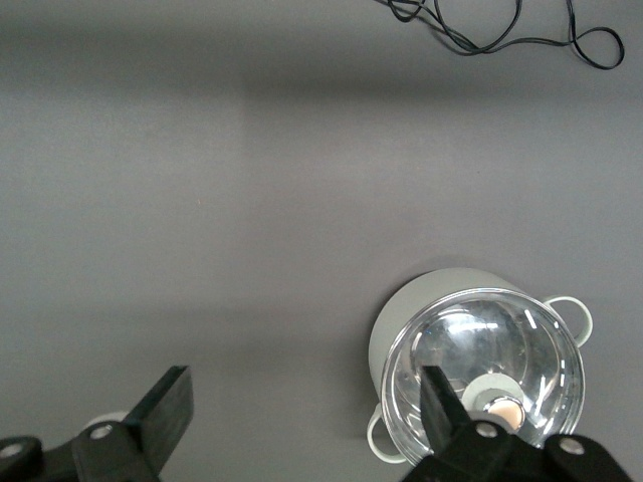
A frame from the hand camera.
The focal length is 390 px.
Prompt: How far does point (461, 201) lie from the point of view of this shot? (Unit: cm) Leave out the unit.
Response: 56.4

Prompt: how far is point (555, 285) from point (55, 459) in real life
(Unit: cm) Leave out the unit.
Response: 63.1

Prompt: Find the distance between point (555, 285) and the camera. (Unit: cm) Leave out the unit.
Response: 57.6

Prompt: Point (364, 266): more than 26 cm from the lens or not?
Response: Yes

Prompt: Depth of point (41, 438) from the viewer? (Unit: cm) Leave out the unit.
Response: 59.7

